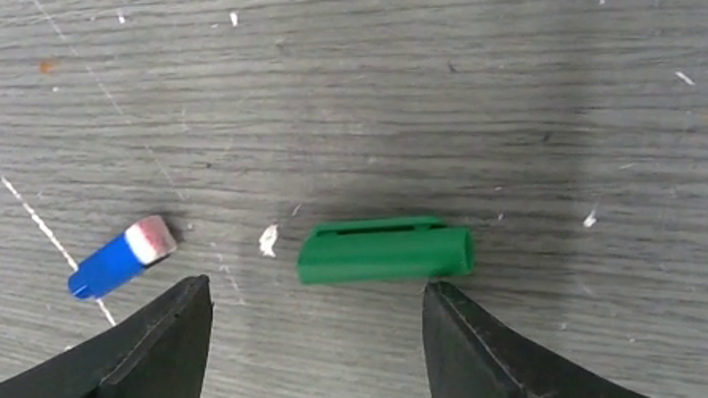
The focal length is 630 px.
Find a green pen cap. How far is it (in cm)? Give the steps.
Location: (394, 248)
Opposite edges: (300, 253), (472, 245)
Size in the image = √((472 - 300)² + (253 - 245)²) = 172 px
True size ≈ 4.1 cm
Distance from the camera = focal length · true size / size in the image = 630 · 4.1 / 172 = 15.0 cm
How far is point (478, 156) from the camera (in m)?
0.138
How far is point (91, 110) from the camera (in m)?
0.178
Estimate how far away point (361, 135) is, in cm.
14.8
